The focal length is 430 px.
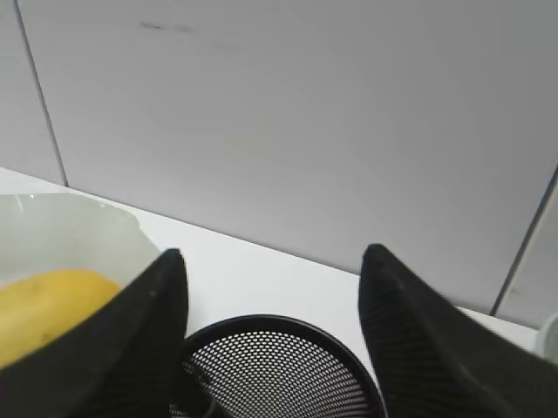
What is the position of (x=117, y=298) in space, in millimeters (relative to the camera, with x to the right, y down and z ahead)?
(-34, 22, 90)

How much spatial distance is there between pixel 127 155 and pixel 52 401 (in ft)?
1.333

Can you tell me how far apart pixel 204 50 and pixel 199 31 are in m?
0.014

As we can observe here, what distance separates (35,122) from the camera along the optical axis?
460 mm

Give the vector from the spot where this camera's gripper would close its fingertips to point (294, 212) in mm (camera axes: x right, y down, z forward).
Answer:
(13, -7, 265)

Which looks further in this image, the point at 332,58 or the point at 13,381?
the point at 332,58

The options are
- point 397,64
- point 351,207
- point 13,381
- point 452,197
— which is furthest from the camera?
point 351,207

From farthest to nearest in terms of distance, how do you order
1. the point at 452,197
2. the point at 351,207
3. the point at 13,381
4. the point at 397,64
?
the point at 351,207 → the point at 452,197 → the point at 397,64 → the point at 13,381

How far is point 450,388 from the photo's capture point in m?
0.068

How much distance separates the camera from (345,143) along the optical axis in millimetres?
340

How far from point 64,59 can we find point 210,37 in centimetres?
16.4

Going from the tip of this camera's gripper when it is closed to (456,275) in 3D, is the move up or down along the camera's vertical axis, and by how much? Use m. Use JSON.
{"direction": "down", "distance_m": 0.042}

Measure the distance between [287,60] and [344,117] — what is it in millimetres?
61

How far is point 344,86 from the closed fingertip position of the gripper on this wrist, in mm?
228

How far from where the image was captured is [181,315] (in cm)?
11.3

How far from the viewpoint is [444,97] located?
11.65 inches

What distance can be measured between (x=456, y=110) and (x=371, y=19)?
0.085 metres

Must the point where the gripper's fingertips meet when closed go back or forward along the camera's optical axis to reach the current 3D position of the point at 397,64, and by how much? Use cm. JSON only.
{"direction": "forward", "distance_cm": 17.5}

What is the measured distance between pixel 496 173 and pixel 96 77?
35.3 centimetres

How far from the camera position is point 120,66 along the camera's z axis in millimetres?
386

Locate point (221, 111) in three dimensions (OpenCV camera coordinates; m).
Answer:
(-0.051, -0.071, 0.368)

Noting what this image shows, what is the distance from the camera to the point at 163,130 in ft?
1.321

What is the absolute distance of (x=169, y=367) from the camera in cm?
10.4

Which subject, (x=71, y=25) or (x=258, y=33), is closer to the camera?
(x=258, y=33)

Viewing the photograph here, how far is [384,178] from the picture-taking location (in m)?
0.341

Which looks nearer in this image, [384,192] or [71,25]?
[384,192]

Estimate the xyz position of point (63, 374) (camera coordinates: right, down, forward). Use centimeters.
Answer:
(-3.2, 2.7, 6.4)
